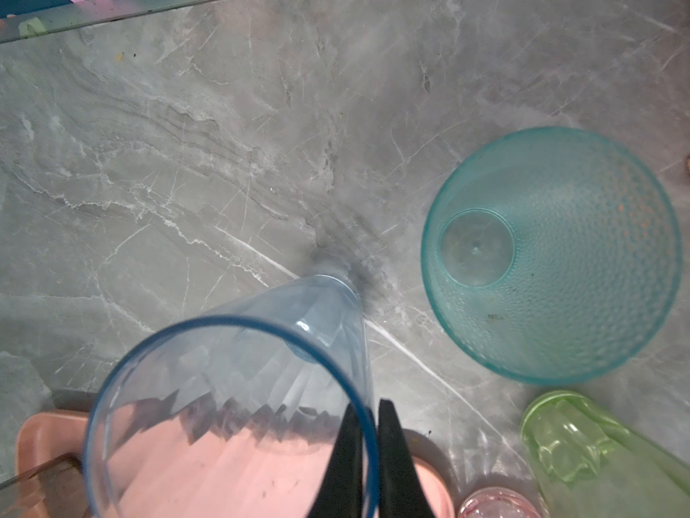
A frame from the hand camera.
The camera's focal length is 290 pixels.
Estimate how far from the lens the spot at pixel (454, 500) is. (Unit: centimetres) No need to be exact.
Estimated at 21 cm.

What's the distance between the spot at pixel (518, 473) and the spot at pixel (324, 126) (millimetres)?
I'd say 276 mm.

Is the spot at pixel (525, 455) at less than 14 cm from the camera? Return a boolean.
False

